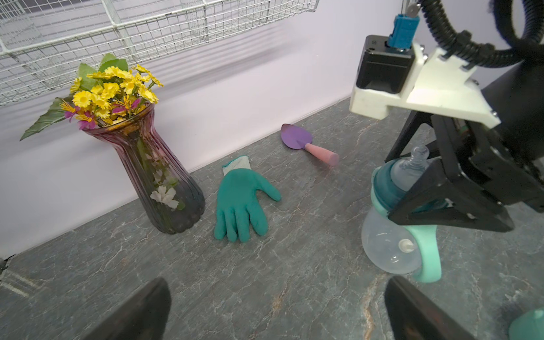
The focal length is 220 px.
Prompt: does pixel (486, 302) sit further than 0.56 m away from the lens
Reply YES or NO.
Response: NO

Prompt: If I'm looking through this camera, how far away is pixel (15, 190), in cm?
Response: Seen from the camera, pixel (15, 190) lies at a depth of 42.8 cm.

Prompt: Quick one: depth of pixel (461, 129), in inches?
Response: From where the picture was taken, pixel (461, 129) is about 5.9 in away.

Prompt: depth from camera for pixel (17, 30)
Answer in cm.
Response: The distance between the lens and pixel (17, 30) is 34.8 cm.

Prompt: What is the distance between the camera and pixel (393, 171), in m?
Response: Pixel (393, 171) appears at a camera distance of 0.205 m.

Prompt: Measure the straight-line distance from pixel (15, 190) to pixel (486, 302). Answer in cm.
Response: Straight-line distance, pixel (15, 190) to pixel (486, 302): 77.3 cm.

